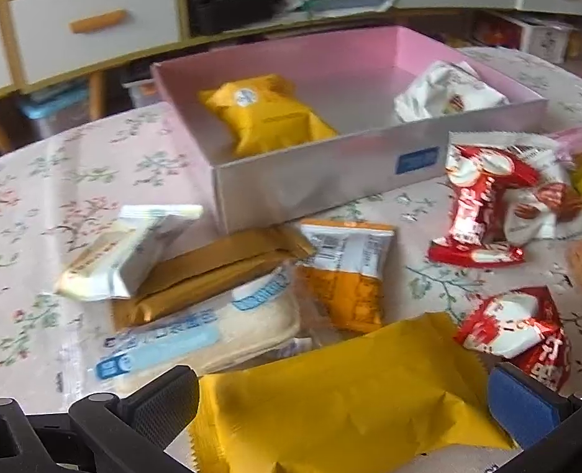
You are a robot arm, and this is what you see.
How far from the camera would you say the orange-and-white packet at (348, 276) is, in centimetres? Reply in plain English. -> The orange-and-white packet at (348, 276) has a depth from the camera of 21.8 cm.
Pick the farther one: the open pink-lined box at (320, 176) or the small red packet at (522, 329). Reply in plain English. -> Of the open pink-lined box at (320, 176) and the small red packet at (522, 329), the one farther from the camera is the open pink-lined box.
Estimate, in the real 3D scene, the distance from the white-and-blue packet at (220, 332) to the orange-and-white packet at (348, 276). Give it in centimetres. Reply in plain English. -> The vector from the white-and-blue packet at (220, 332) to the orange-and-white packet at (348, 276) has a length of 6.8 cm.
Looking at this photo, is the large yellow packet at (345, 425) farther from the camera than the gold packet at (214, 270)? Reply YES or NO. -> NO
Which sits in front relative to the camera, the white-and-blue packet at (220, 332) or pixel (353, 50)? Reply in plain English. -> Depth-wise, of the white-and-blue packet at (220, 332) and pixel (353, 50), the nearer is the white-and-blue packet at (220, 332).
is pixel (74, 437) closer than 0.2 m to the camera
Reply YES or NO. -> YES
